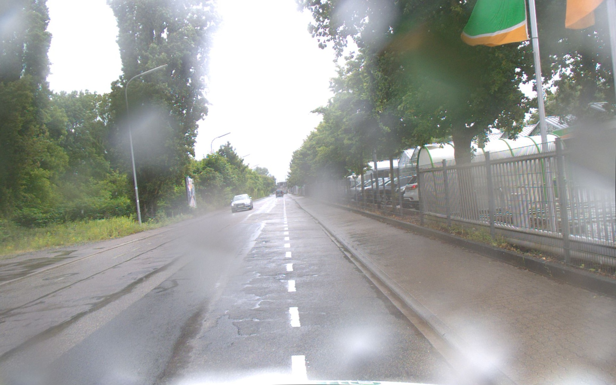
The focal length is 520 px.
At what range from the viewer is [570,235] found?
707cm

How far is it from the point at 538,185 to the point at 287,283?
14.2 ft

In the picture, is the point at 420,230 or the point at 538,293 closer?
the point at 538,293

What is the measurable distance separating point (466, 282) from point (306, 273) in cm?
306

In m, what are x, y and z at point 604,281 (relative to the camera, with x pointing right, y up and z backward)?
(3.33, -1.00, -5.92)

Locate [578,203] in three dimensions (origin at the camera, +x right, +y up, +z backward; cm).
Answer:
(365, -19, -711)

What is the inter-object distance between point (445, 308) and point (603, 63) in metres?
9.72

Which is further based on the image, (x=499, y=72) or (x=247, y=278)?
(x=499, y=72)

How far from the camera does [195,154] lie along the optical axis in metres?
44.7

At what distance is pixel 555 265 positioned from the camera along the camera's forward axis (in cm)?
698

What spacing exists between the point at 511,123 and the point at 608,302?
8.01 m

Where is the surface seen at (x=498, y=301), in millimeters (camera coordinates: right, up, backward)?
(2246, -1295, -6278)

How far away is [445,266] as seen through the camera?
879 centimetres

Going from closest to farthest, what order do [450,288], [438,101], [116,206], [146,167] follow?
[450,288] → [438,101] → [146,167] → [116,206]

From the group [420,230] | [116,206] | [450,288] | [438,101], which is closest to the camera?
[450,288]

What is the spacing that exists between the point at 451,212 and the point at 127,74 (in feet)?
128

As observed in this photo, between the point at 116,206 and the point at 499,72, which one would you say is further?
the point at 116,206

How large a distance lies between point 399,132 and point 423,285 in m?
13.0

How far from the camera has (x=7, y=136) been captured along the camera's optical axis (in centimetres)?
4468

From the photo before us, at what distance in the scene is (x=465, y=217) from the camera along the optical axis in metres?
11.9

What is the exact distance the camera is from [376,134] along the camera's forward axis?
67.4 feet

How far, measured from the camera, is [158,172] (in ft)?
146

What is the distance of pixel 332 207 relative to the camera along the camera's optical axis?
38.7 m
